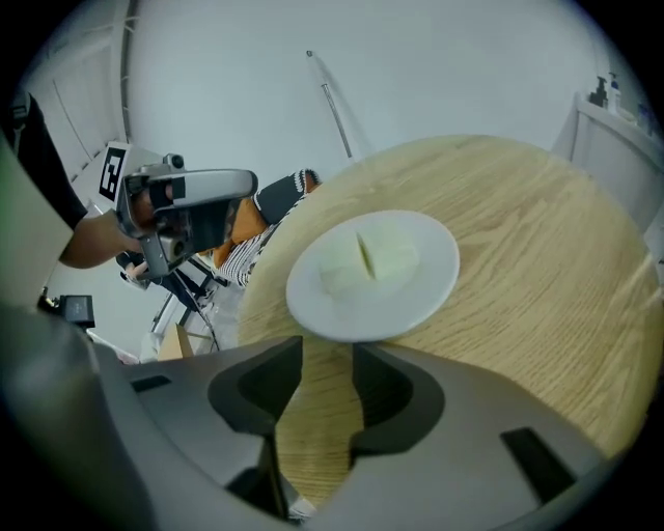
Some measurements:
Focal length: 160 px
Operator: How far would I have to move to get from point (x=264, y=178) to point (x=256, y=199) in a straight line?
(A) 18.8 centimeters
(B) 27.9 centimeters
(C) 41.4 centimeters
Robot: A
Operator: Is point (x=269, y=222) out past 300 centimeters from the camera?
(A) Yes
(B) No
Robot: B
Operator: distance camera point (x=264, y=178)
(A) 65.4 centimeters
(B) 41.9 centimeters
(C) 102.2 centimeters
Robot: C
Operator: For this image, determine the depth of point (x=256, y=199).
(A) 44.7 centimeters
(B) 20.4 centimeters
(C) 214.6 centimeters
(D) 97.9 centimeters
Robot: D
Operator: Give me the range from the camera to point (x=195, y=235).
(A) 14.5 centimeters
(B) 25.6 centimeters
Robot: A
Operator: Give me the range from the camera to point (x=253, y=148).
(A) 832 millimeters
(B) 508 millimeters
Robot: A
